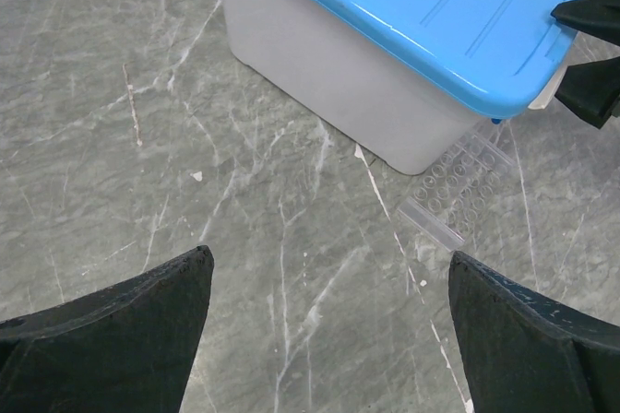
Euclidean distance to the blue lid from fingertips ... 24 cm.
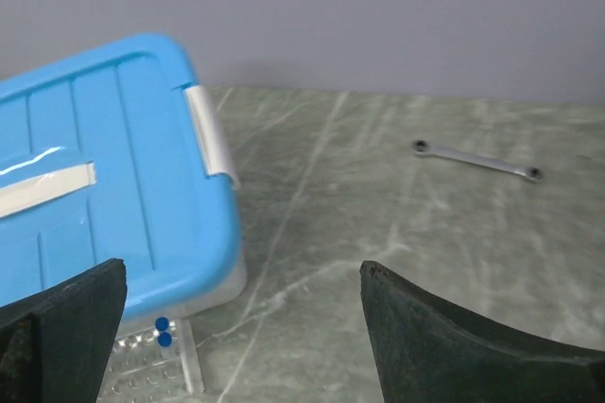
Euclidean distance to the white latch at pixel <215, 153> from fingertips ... 16 cm.
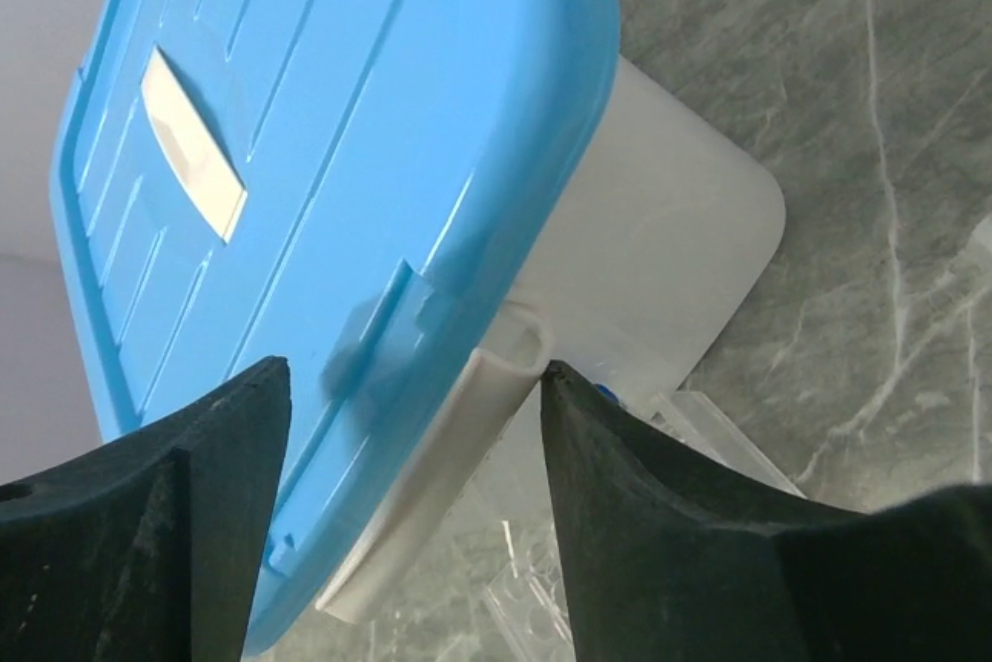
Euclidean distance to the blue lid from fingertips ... 8 cm.
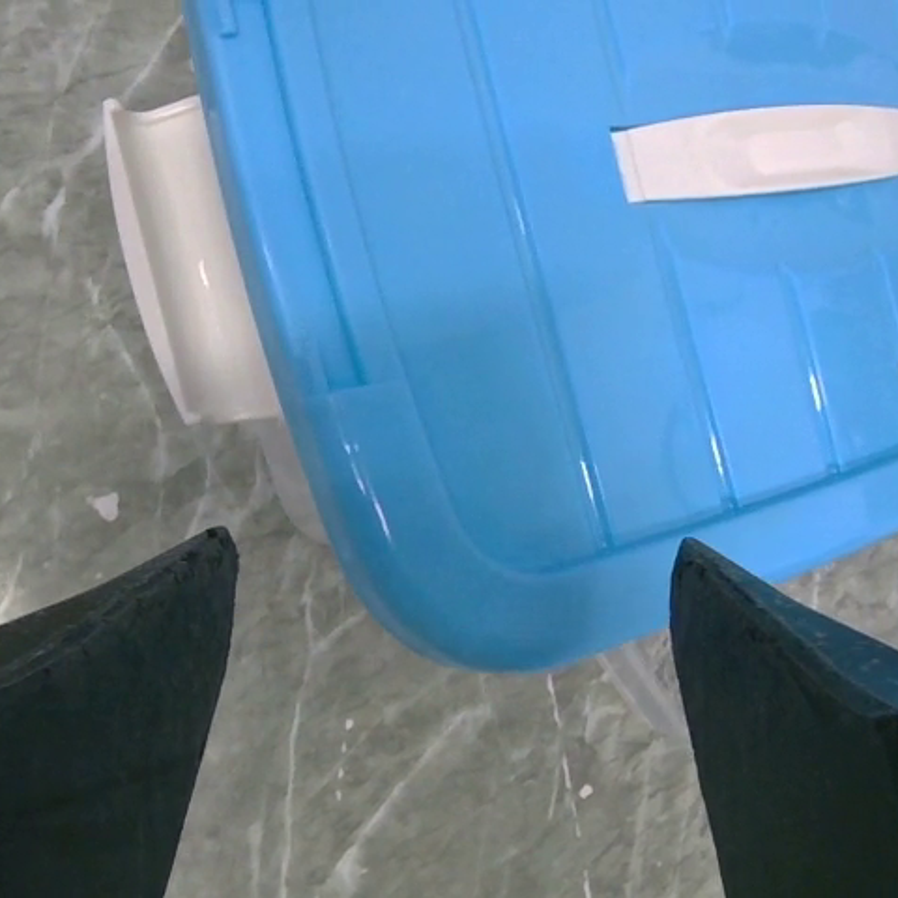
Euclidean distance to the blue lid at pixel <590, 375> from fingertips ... 7 cm.
